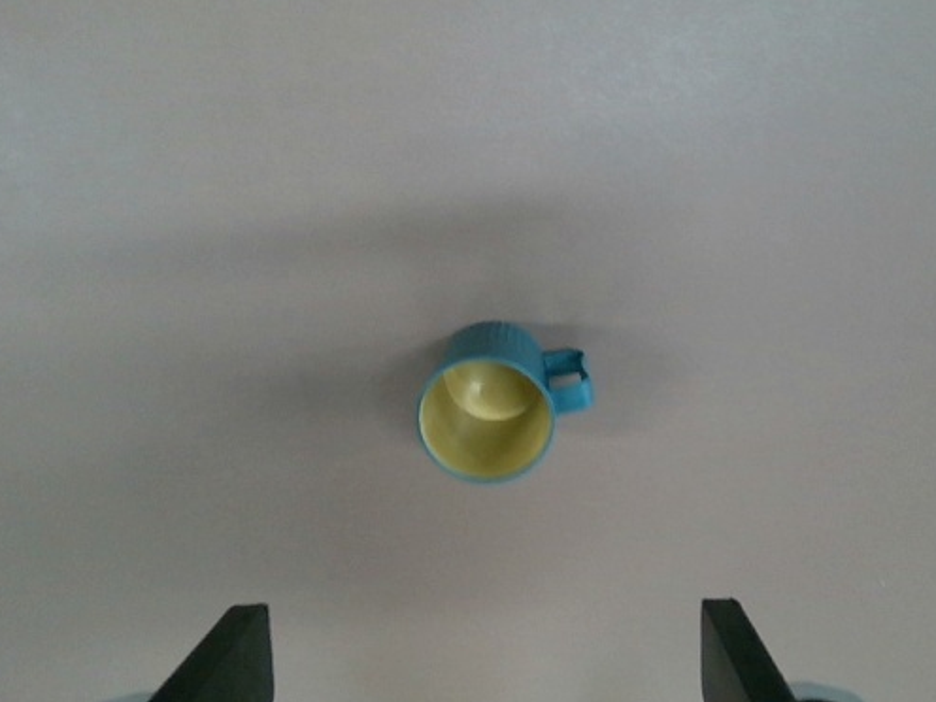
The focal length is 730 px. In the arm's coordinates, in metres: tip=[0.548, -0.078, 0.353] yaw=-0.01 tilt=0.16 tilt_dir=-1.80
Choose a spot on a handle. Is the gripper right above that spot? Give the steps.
Handle: pixel (565, 363)
Going straight down, the gripper lands at: (531, 295)
Error right in the picture ~ 0.023 m
Error up in the picture ~ -0.044 m
Picture right, in the arm's axes = (cos(yaw), sin(yaw)) = (cos(-0.01), sin(-0.01)) = (1.000, -0.010)
Picture up, in the arm's axes = (-sin(yaw), cos(yaw)) = (0.010, 1.000)
Move = error right * picture right + error up * picture up = 0.023 * (1.000, -0.010) + (-0.044) * (0.010, 1.000) = (0.023, -0.044) m
Goal = tip + move = (0.548, -0.078) + (0.023, -0.044) = (0.571, -0.122) m
Length of the move = sqrt(0.023**2 + (-0.044)**2) = 0.050 m
Lined up (within 0.02 m)? 0.050 >= 0.02, so no
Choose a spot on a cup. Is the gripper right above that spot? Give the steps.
Cup: pixel (489, 402)
Going straight down, the gripper lands at: (531, 295)
Error right in the picture ~ -0.031 m
Error up in the picture ~ -0.076 m
Picture right, in the arm's axes = (cos(yaw), sin(yaw)) = (cos(-0.01), sin(-0.01)) = (1.000, -0.010)
Picture up, in the arm's axes = (-sin(yaw), cos(yaw)) = (0.010, 1.000)
Move = error right * picture right + error up * picture up = -0.031 * (1.000, -0.010) + (-0.076) * (0.010, 1.000) = (-0.032, -0.076) m
Goal = tip + move = (0.548, -0.078) + (-0.032, -0.076) = (0.516, -0.154) m
Length of the move = sqrt((-0.032)**2 + (-0.076)**2) = 0.082 m
Lined up (within 0.02 m)? 0.082 >= 0.02, so no
